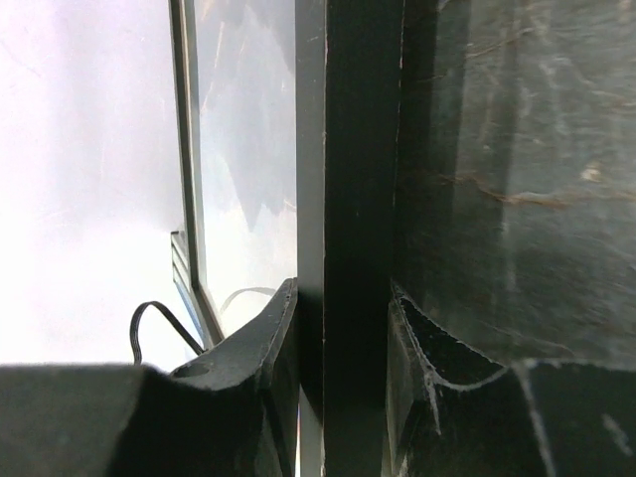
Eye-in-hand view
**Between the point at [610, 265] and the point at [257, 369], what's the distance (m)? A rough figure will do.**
approx. 0.08 m

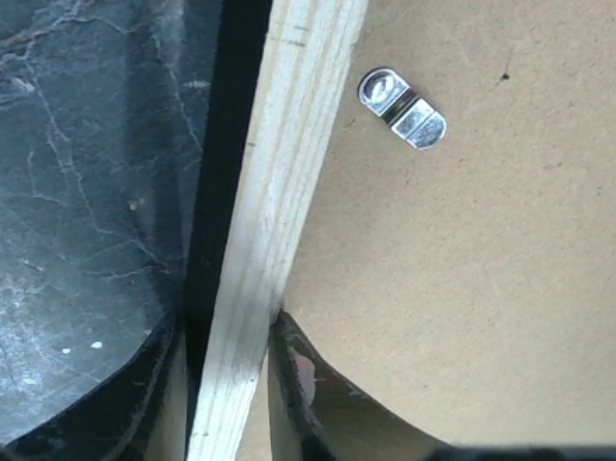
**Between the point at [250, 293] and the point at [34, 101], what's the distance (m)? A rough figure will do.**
approx. 0.06 m

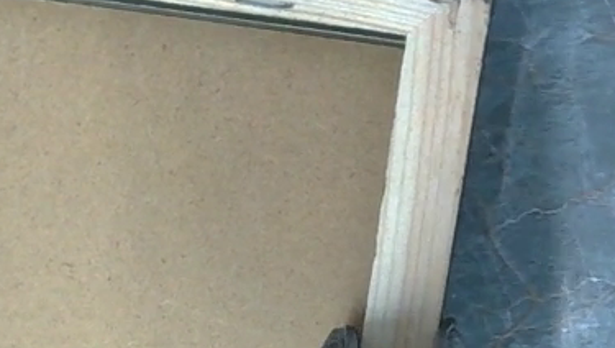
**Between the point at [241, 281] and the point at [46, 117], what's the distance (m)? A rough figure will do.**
approx. 0.06 m

